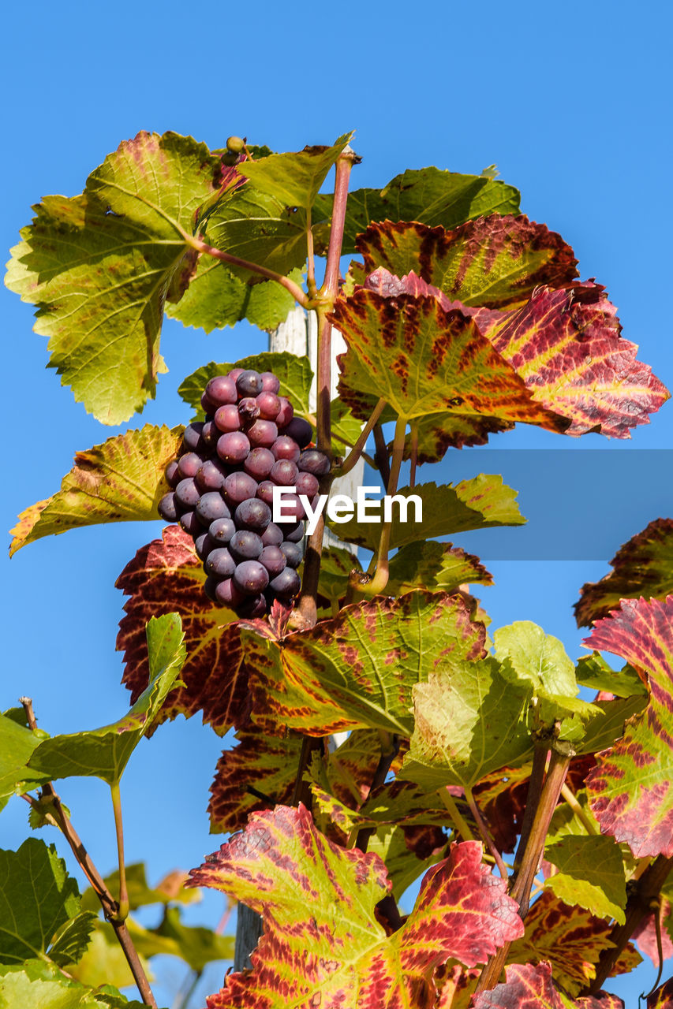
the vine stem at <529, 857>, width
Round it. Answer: 0.01 meters or so.
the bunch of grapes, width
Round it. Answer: 0.09 meters or so.
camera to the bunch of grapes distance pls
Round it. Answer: 0.84 meters, roughly.
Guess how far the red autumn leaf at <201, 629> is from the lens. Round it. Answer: The depth is 0.94 meters.
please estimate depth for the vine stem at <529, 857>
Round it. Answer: I'd say 0.73 meters.
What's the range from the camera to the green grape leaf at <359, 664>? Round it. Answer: Roughly 0.76 meters from the viewpoint.
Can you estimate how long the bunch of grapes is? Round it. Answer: I'd guess 0.14 meters.
